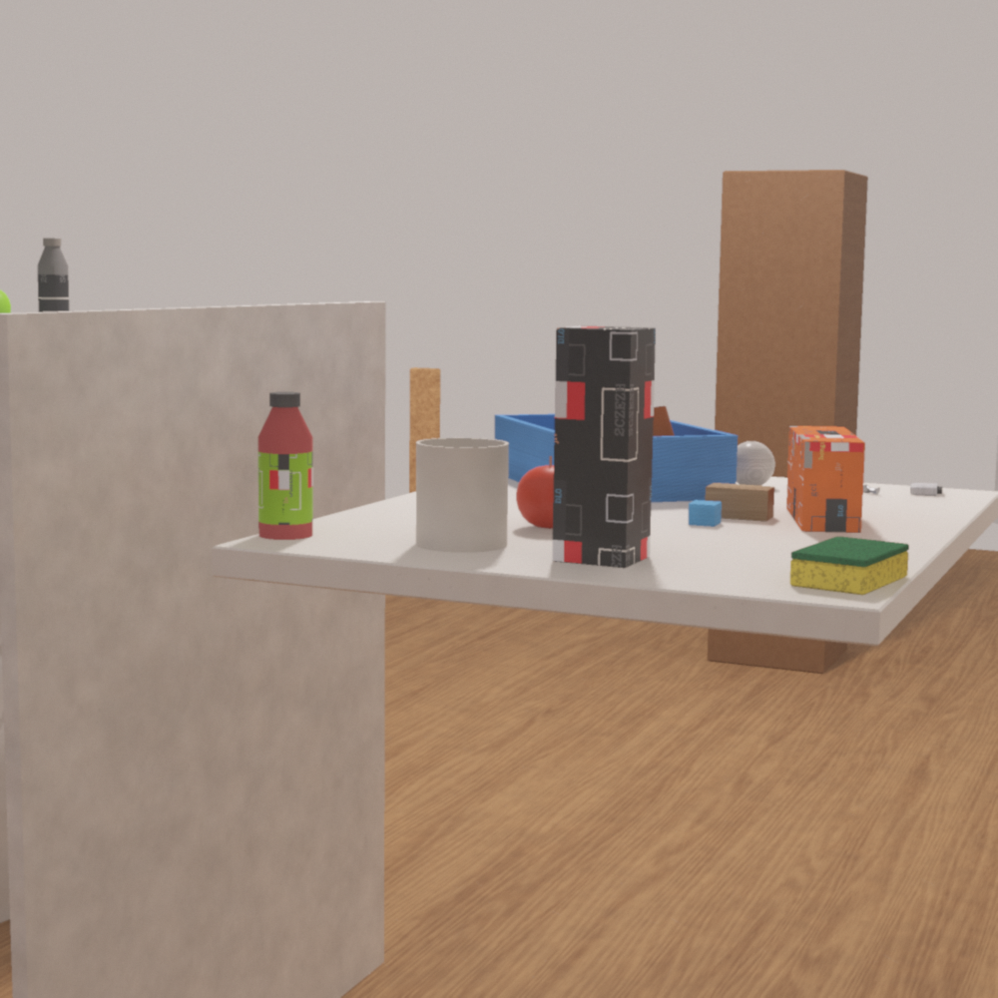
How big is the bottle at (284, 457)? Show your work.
Real size ≈ 14.2 cm
Edge pixels: (284, 392), (286, 539)
Apparent size = √((286 - 284)² + (539 - 392)²) = 147 px
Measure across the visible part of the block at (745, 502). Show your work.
Real size ≈ 7.2 cm
Edge pixels: (706, 500), (774, 504)
Apparent size = √((774 - 706)² + (504 - 500)²) = 68 px
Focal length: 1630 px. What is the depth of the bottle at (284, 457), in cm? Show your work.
Distance = focal length × real size / apparent size = 1630 × 14.2 / 147 = 157.5 cm
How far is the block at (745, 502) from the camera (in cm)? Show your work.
Distance = focal length × real size / apparent size = 1630 × 7.2 / 68 = 172.6 cm
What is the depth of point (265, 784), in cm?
210.3
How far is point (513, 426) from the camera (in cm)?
203.3
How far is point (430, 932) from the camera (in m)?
2.56
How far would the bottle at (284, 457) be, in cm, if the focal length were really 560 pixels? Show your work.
Distance = focal length × real size / apparent size = 560 × 14.2 / 147 = 54.1 cm
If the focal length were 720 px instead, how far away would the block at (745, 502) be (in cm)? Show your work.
Distance = focal length × real size / apparent size = 720 × 7.2 / 68 = 76.2 cm
